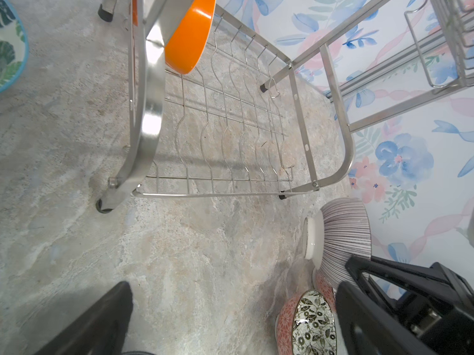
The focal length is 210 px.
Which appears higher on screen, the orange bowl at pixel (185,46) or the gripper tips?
The orange bowl at pixel (185,46) is higher in the camera image.

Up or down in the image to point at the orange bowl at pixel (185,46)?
Shift up, then it points at the orange bowl at pixel (185,46).

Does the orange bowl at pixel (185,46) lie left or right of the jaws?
That's left.

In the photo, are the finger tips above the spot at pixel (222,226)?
No.

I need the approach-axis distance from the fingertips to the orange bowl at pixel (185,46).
Approximately 17.7 cm.

